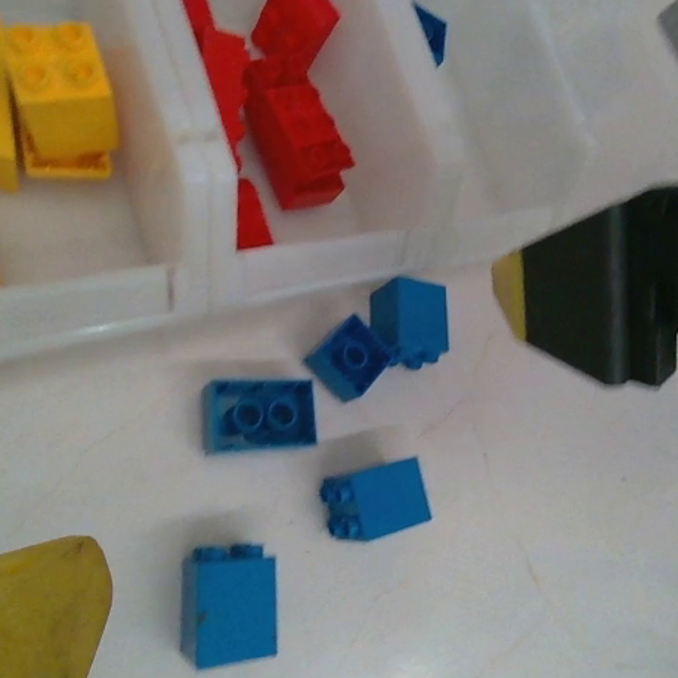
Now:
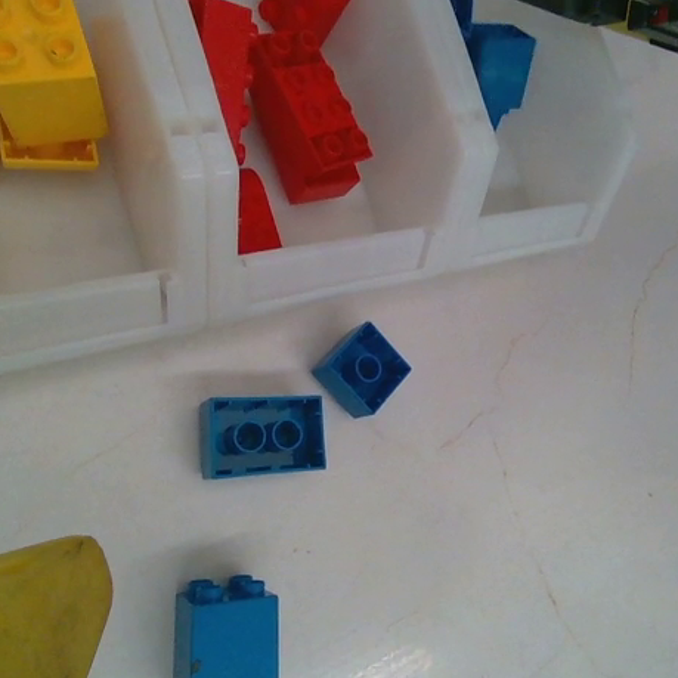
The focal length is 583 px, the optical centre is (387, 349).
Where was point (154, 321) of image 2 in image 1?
[161, 309]
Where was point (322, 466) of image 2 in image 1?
[314, 443]
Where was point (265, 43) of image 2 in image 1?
[257, 67]
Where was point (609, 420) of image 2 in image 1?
[582, 409]
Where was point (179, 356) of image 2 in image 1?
[183, 346]
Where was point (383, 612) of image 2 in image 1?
[373, 581]
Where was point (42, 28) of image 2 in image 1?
[65, 55]
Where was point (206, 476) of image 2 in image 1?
[209, 451]
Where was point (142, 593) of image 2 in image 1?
[151, 558]
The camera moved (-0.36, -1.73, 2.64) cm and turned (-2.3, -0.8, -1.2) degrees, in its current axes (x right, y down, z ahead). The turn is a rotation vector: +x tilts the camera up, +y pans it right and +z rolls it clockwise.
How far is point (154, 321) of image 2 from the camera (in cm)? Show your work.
Same point in image 1: (161, 309)
Lens distortion: small
Corrected for the turn = (161, 309) rotated by (2.3, 0.8, 1.2) degrees = (171, 281)
Parallax in y = 281 − 321 = -40 px
Pixels from centre = 281 − 349 = -68 px
Depth = (focal length × move down − pixels from centre × move ahead) / parallax = (583 × (-1.73) − (-68) × 2.64) / (-40) = (-1008.59 − (-179.52)) / (-40) = -829.07 / (-40) = 20.7 cm
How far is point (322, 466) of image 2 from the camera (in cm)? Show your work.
Same point in image 1: (314, 443)
Lens distortion: small
Corrected for the turn = (314, 443) rotated by (2.3, 0.8, 1.2) degrees = (321, 418)
Parallax in y = 418 − 466 = -48 px
Pixels from centre = 418 − 349 = 69 px
Depth = (focal length × move down − pixels from centre × move ahead) / parallax = (583 × (-1.73) − 69 × 2.64) / (-48) = (-1008.59 − 182.16) / (-48) = -1190.75 / (-48) = 24.8 cm
